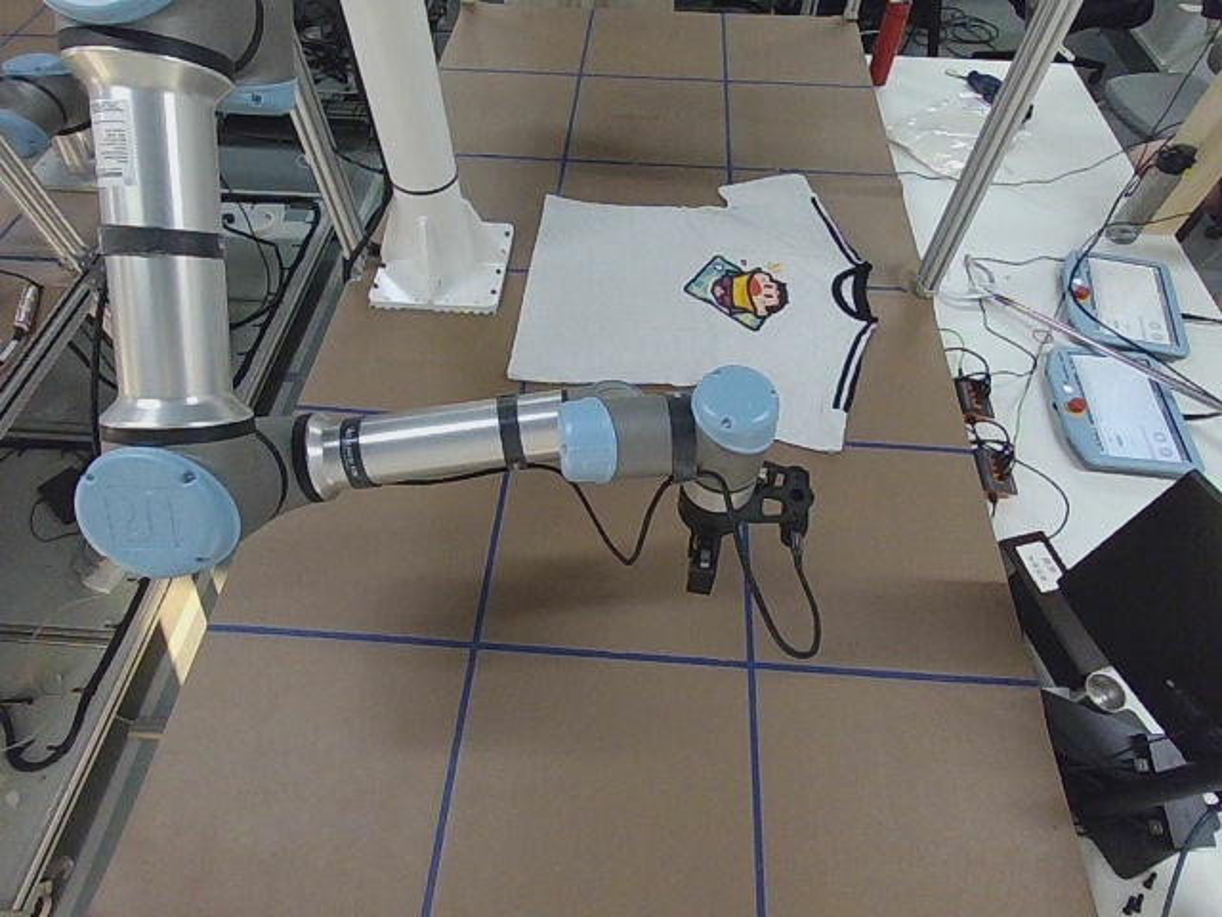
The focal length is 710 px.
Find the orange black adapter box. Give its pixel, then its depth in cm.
(972, 392), 138.3 cm
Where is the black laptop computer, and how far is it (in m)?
(1144, 602), 0.880 m
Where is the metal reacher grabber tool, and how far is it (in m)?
(980, 279), 1.620 m
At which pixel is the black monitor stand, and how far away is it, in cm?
(1140, 805), 95.3 cm
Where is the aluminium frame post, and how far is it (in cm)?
(1037, 39), 102.5 cm
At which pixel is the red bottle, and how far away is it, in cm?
(890, 31), 199.6 cm
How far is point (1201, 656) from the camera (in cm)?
82.1
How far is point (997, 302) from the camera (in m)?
1.566
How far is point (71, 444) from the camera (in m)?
2.097
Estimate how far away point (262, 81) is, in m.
0.656
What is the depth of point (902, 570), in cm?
109.2
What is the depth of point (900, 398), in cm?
129.1
